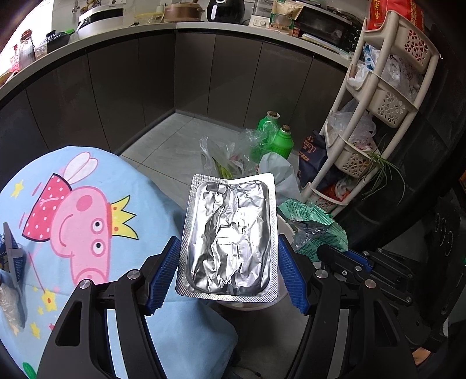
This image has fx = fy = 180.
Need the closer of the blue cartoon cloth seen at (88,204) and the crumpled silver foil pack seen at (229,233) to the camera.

the crumpled silver foil pack

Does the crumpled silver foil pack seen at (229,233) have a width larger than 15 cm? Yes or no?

no

